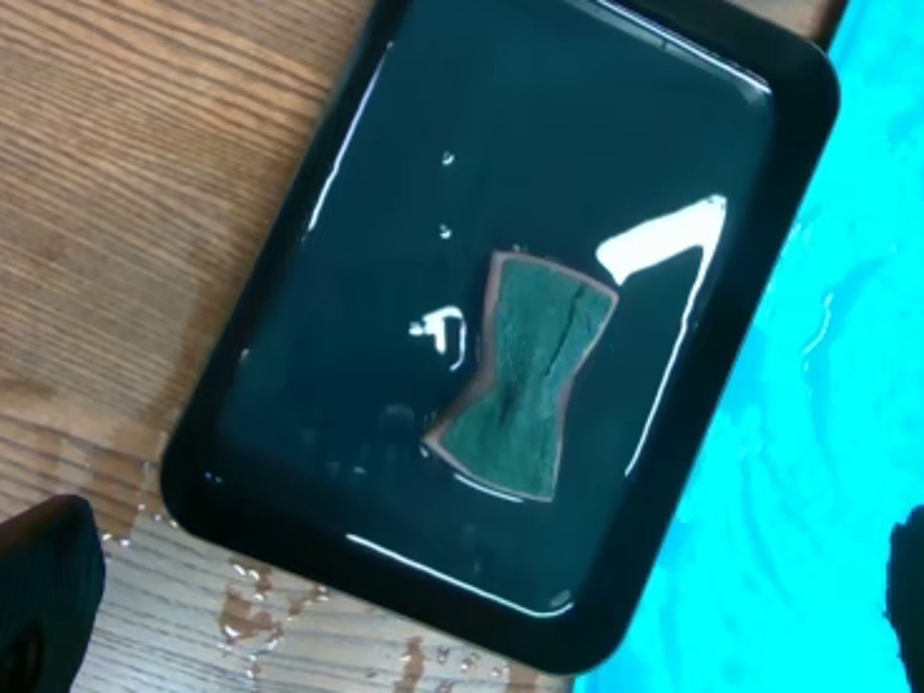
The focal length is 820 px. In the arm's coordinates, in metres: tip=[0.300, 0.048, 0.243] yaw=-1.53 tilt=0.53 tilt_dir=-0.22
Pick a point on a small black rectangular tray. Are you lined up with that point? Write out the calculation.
Small black rectangular tray: pixel (548, 189)
Spot straight below the gripper: (406, 362)
Error right in the image ≈ 0.059 m
Error up in the image ≈ 0.074 m
Image right, in the arm's axes = (cos(yaw), sin(yaw)) = (cos(-1.53), sin(-1.53)) = (0.041, -0.999)
Image up, in the arm's axes = (-sin(yaw), cos(yaw)) = (0.999, 0.041)
Move = error right · image right + error up · image up = 0.059 · (0.041, -0.999) + 0.074 · (0.999, 0.041) = (0.076, -0.056) m
Target = tip + move = (0.300, 0.048) + (0.076, -0.056) = (0.376, -0.008) m
Length of the move = √(0.076² + (-0.056)²) = 0.094 m
Lined up (within 0.02 m)? 0.094 ≥ 0.02, so no
